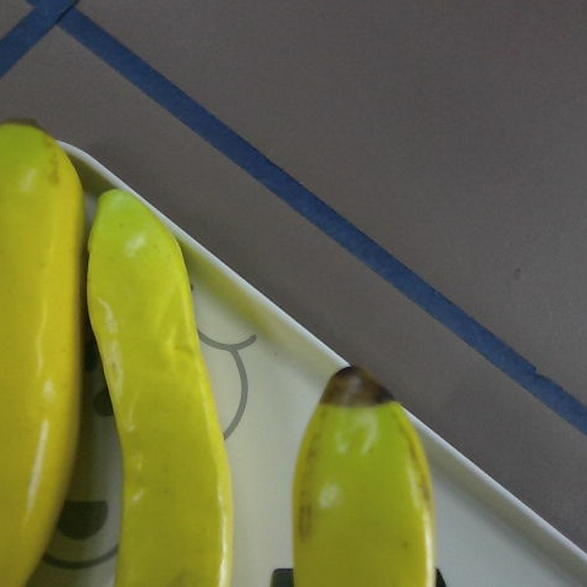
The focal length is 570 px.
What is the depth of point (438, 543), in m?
0.21
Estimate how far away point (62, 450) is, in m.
0.16
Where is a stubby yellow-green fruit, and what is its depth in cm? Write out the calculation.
Pixel: (176, 514)
Edge pixels: (111, 394), (209, 384)
Size in the image = sqrt((209 - 111)^2 + (394 - 384)^2) = 99 px
Physical size: about 2.9 cm
Distance = focal length * physical size / size in the image = 570 * 2.9 / 99 = 16.7 cm
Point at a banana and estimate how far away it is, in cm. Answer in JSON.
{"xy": [0, 440], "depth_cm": 15.3}
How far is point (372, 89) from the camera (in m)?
0.23
